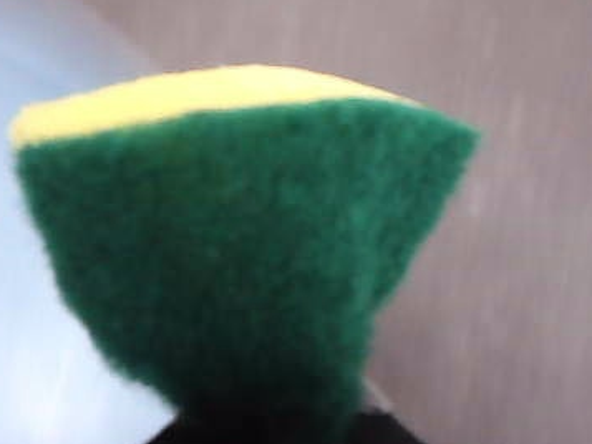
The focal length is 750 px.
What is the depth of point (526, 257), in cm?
45.8
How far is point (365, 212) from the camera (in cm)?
8.7
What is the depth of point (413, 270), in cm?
43.6
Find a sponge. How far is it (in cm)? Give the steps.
Position in the image: (232, 216)
Endpoints: (11, 130), (385, 297)
Span in the image = √((385 - 11)² + (297 - 130)²) = 410 px
Actual span ≈ 4.9 cm
Depth = focal length × actual span / span in the image = 750 × 4.9 / 410 = 9.0 cm
